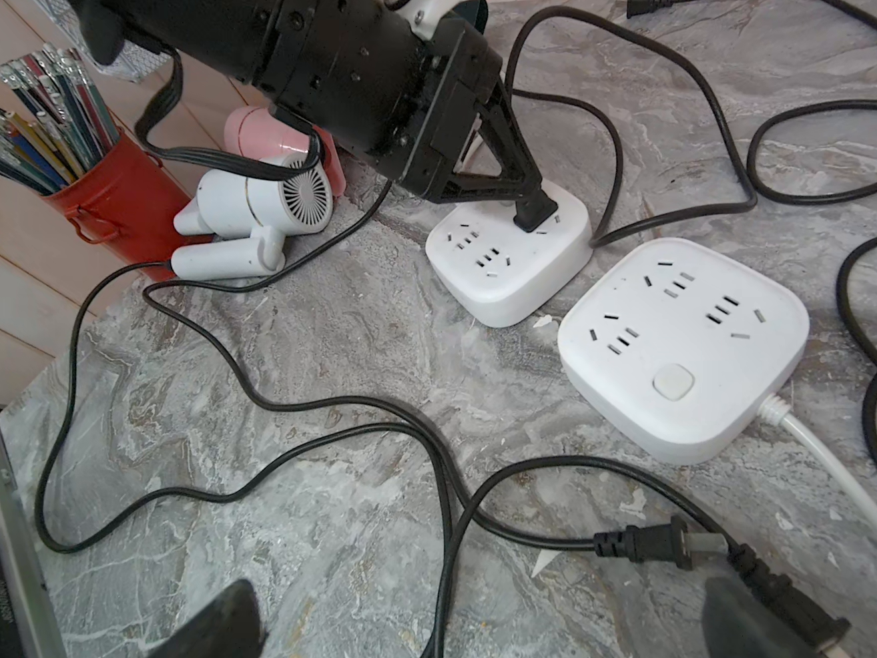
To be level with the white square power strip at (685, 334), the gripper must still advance 139 millimeters.
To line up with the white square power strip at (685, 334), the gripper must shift right.
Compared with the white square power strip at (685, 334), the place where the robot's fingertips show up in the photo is lower.
